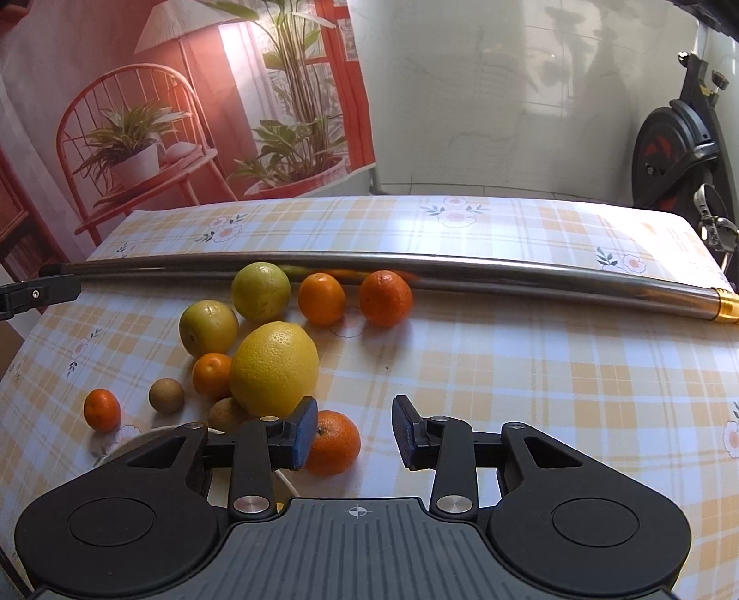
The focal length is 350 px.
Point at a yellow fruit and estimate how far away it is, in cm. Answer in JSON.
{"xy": [275, 363], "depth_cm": 19.3}
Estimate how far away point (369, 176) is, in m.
1.16
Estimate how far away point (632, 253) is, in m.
0.26
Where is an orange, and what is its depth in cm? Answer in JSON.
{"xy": [335, 451], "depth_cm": 17.6}
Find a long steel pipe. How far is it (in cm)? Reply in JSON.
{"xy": [452, 273], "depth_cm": 25.0}
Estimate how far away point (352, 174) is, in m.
1.08
